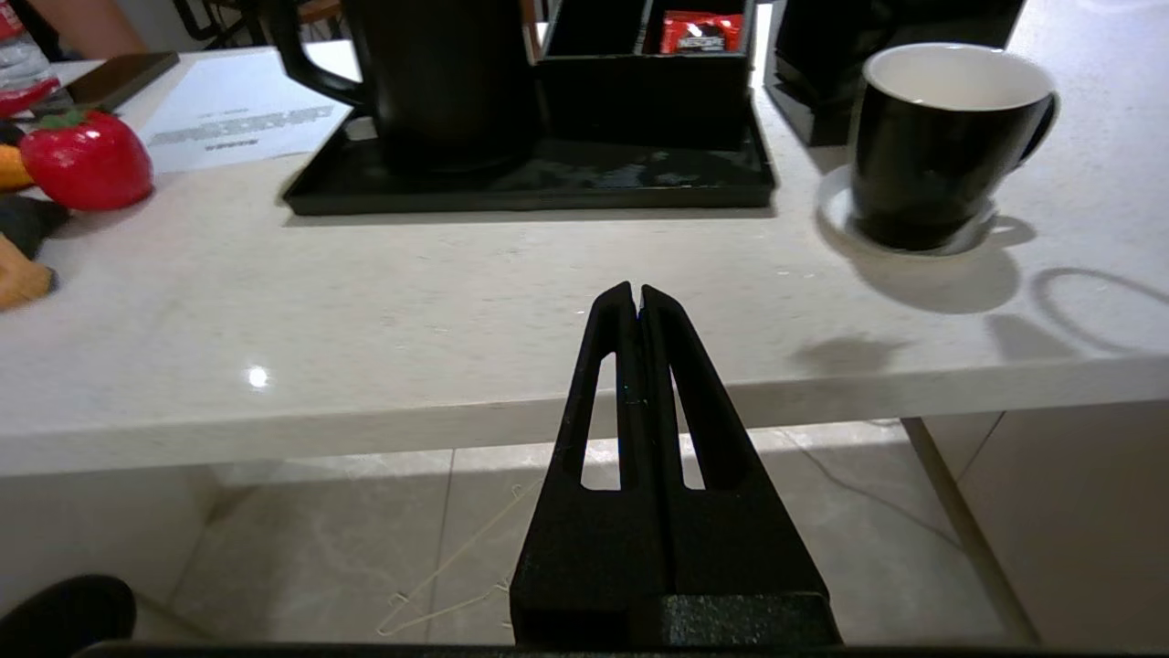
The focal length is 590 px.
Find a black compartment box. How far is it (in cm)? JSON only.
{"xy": [631, 94], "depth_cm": 47.0}
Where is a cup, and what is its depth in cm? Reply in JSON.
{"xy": [955, 111], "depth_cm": 28.9}
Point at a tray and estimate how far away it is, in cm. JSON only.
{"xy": [578, 175], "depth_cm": 45.0}
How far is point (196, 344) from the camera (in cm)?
35.0
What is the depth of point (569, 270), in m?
0.38
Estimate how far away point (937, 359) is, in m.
0.30
